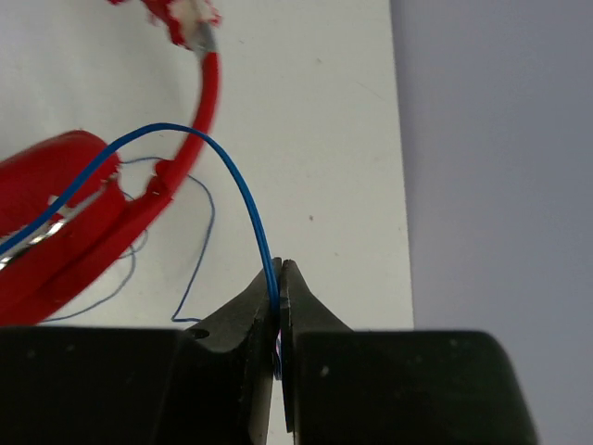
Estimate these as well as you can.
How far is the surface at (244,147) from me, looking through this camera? 42 centimeters
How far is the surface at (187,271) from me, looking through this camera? 39 centimeters
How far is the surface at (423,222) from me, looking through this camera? 61 centimeters
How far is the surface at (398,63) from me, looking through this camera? 58 centimeters
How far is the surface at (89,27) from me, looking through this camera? 31 centimeters
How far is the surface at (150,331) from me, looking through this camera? 3 centimeters
